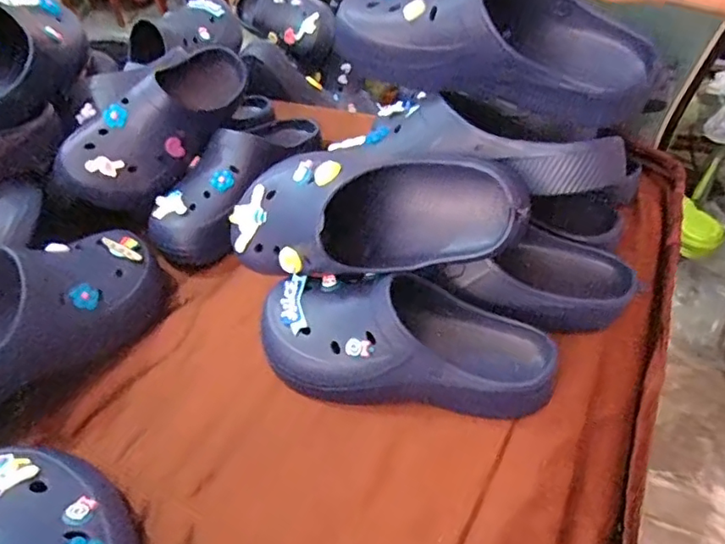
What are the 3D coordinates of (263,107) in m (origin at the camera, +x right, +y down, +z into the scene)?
(-0.158, -0.264, 0.893)

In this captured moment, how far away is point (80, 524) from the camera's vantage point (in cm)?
37.3

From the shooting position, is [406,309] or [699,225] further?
[699,225]

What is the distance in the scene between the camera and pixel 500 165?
0.460 m

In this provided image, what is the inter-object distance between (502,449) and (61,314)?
1.305ft

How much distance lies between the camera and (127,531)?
1.298 ft

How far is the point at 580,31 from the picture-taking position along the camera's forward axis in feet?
1.547

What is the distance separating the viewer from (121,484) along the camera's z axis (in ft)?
1.475

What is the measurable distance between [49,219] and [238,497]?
0.433 m

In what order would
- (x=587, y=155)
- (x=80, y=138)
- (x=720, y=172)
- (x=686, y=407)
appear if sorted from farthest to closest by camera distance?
(x=720, y=172) > (x=686, y=407) > (x=80, y=138) > (x=587, y=155)

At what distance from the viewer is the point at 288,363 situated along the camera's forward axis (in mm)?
491

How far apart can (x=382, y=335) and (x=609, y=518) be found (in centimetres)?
21.5

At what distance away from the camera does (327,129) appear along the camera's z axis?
0.897 meters

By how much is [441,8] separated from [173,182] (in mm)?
381

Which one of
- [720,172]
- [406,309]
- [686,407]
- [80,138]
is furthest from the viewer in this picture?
[720,172]

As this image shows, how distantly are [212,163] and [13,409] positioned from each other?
1.066ft

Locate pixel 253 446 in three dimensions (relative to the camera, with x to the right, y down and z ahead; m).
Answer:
(-0.093, 0.149, 0.478)

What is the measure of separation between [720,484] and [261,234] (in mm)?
987

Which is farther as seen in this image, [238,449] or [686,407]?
[686,407]

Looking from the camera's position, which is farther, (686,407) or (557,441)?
(686,407)

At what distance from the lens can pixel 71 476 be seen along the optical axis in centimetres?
41.1

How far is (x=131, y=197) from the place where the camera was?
658mm

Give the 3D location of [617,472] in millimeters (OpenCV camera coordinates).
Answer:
(202, 159, 442)
